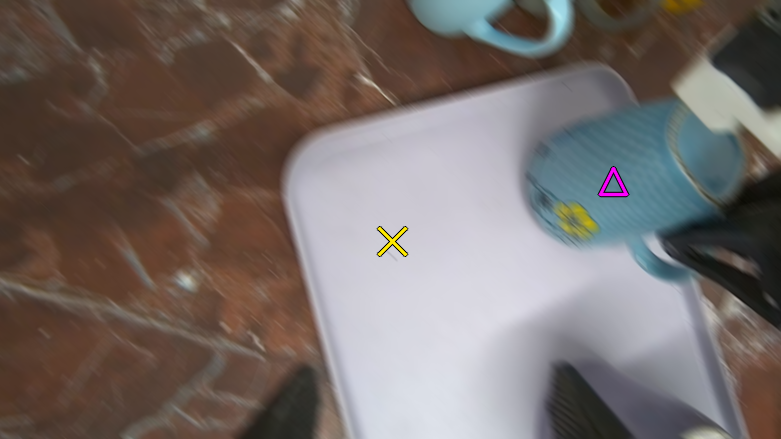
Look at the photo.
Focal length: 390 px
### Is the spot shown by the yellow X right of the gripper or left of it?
left

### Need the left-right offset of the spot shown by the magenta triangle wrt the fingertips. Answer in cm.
10.1 right

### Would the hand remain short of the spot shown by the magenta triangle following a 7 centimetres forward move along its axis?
yes

